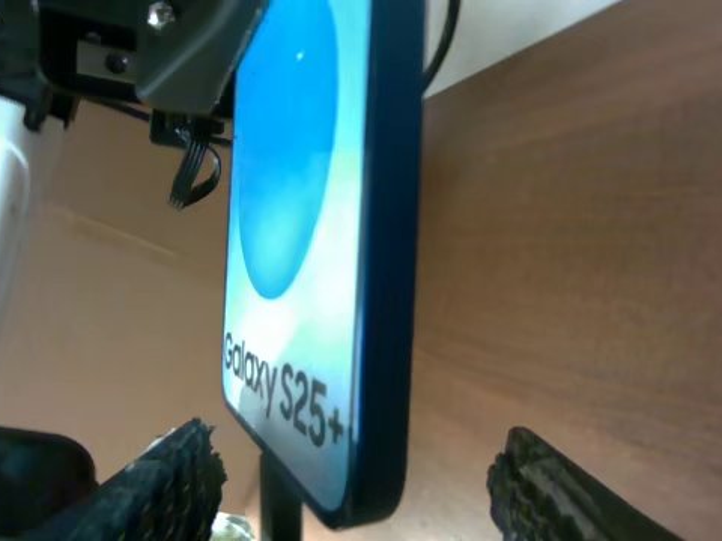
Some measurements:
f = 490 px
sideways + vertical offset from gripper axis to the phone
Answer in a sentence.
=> The sideways and vertical offset from the gripper's axis to the phone is 0 cm to the left and 5 cm up.
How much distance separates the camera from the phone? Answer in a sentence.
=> Looking through the camera, the phone is about 7 cm away.
